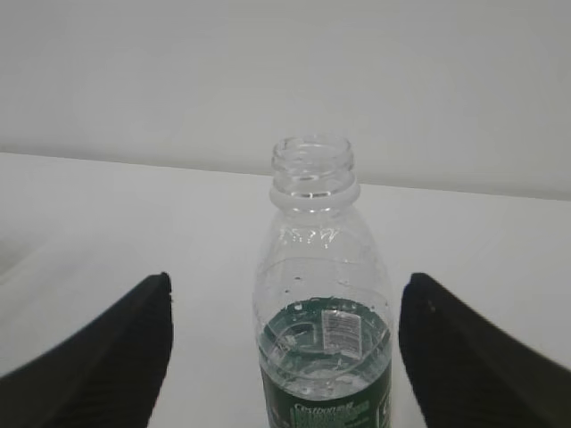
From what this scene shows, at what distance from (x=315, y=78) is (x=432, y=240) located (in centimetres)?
20.6

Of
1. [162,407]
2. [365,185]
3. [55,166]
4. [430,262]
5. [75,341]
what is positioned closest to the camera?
[75,341]

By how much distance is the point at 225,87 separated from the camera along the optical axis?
500mm

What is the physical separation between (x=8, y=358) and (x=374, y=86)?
0.389 meters

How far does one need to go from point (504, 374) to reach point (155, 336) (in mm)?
75

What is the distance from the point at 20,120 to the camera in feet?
2.033

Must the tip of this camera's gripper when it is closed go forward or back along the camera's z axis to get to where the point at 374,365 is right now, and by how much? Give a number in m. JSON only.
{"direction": "forward", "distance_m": 0.055}

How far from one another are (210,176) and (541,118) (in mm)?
358

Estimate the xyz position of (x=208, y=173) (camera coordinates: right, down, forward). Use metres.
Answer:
(-0.098, -0.030, 0.543)

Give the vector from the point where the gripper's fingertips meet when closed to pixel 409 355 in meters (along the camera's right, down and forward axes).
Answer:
(0.032, 0.015, -0.009)

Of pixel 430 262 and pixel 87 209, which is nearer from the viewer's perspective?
pixel 430 262

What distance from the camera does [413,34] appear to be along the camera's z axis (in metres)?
0.414

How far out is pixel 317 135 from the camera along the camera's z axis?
496 mm

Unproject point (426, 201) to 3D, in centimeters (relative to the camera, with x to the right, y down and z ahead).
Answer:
(14.1, 0.3, 44.5)

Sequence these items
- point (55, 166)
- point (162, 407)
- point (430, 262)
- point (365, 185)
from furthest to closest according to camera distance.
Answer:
1. point (55, 166)
2. point (365, 185)
3. point (430, 262)
4. point (162, 407)

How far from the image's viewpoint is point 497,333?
0.086m

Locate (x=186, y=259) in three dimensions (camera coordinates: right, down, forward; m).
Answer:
(-0.090, 0.055, 0.390)

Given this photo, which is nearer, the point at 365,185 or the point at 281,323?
the point at 281,323

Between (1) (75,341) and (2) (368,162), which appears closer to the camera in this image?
(1) (75,341)

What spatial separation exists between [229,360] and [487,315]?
0.591 ft

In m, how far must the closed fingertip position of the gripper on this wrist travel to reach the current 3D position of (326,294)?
0.097

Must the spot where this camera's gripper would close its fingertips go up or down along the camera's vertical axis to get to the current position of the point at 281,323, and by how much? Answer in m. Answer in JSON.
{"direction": "down", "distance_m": 0.029}

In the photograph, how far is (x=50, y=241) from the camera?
1.425 ft

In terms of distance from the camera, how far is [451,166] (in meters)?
0.468

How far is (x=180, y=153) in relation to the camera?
1.859 feet

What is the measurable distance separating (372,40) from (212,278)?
271 millimetres

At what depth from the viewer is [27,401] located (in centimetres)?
6.5
